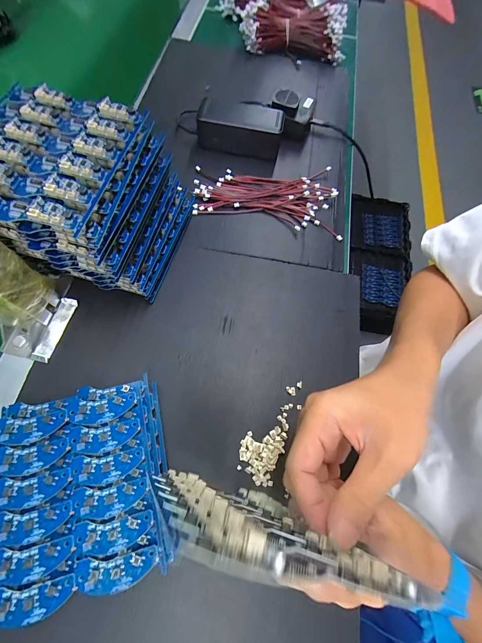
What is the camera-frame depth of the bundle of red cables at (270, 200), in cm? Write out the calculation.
Edge pixels: (193, 200), (337, 197)
True span across the line of sight ≈ 21.0 cm
Span in pixels = sqrt((337 - 193)^2 + (200 - 197)^2) = 144 px
Focal length ≈ 280 px
Distance = focal length * true span / span in pixels = 280 * 21.0 / 144 = 40.8 cm
